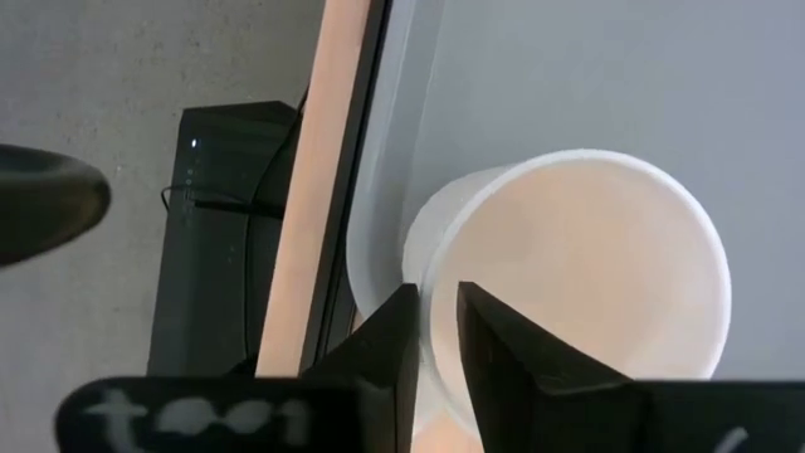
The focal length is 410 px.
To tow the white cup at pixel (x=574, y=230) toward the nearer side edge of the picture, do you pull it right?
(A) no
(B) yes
B
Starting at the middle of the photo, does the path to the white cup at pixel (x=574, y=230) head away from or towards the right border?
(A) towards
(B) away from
A
